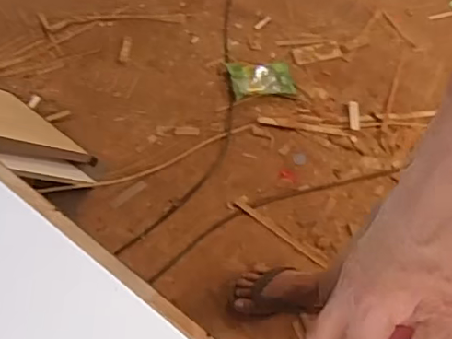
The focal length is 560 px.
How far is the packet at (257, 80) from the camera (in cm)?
146.1
